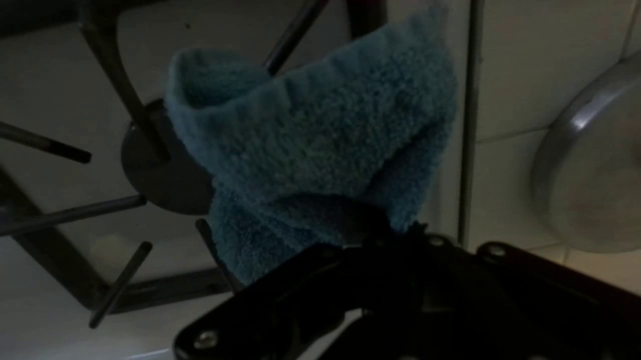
estimated depth of the point at (60, 212) (cm): 22.7
Euclidean the point at (7, 30)–the point at (115, 233) (cm): 14.8
deeper of the point at (586, 125) and the point at (115, 233): point at (115, 233)
